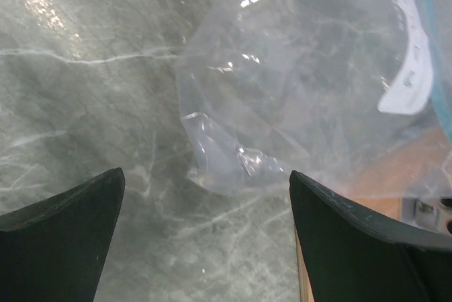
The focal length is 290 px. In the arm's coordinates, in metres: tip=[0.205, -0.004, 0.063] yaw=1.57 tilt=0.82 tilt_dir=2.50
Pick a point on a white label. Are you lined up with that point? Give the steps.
White label: pixel (405, 98)
Spot straight below the gripper: (161, 148)
Error right in the image ≈ 0.303 m
Error up in the image ≈ 0.019 m
Image right, in the arm's axes = (cos(yaw), sin(yaw)) = (cos(1.57), sin(1.57)) = (0.001, 1.000)
Image up, in the arm's axes = (-sin(yaw), cos(yaw)) = (-1.000, 0.001)
Move = error right × image right + error up × image up = 0.303 × (0.001, 1.000) + 0.019 × (-1.000, 0.001) = (-0.019, 0.303) m
Target = tip + move = (0.205, -0.004) + (-0.019, 0.303) = (0.186, 0.299) m
Distance to move = √((-0.019)² + 0.303²) = 0.304 m
Lined up (within 0.02 m)? 0.304 ≥ 0.02, so no
